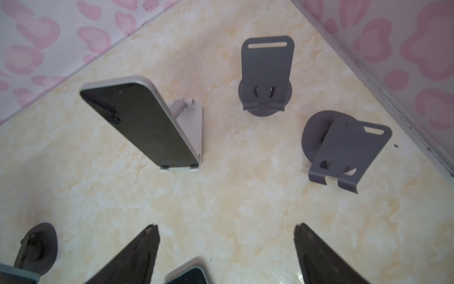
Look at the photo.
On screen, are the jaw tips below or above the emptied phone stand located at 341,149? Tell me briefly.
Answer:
In the picture, the jaw tips are below the emptied phone stand located at 341,149.
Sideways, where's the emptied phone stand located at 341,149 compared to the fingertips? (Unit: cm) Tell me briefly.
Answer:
Something like 14.0 cm right.
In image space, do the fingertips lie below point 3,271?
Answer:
No.
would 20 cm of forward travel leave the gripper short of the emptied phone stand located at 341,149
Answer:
no
